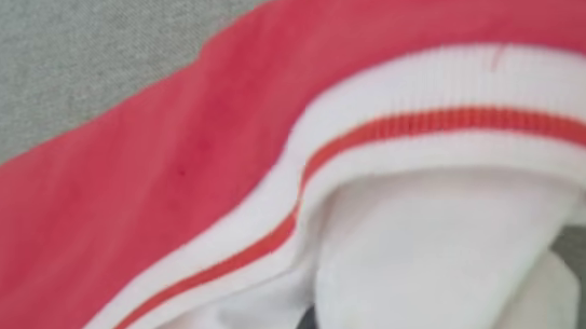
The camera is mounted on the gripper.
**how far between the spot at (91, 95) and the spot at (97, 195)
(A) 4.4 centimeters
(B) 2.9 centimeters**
(A) 4.4 centimeters

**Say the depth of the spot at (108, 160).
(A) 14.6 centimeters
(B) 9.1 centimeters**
(A) 14.6 centimeters

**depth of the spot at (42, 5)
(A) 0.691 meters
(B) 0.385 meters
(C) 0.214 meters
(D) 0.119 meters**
(C) 0.214 meters

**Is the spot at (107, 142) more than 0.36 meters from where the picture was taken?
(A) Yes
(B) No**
(B) No

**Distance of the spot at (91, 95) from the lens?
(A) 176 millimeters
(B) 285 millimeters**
(A) 176 millimeters

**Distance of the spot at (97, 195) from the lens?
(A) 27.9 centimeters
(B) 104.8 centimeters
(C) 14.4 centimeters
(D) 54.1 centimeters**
(C) 14.4 centimeters

